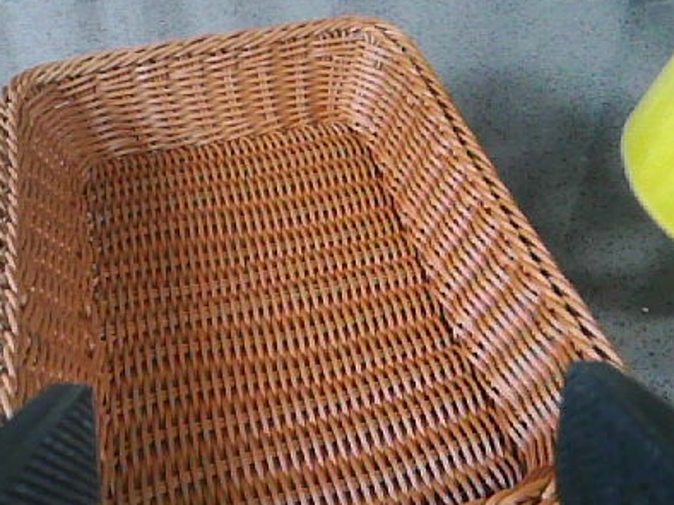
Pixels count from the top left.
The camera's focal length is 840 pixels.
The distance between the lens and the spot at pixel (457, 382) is 39.1 cm.
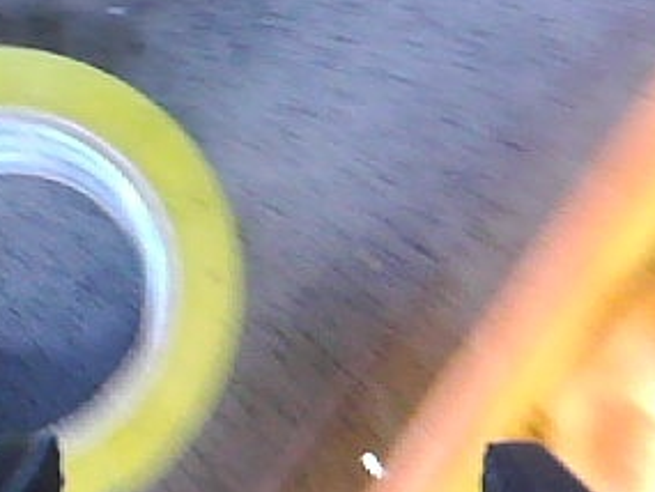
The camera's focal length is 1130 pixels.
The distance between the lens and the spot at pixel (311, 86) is 32.6 cm.
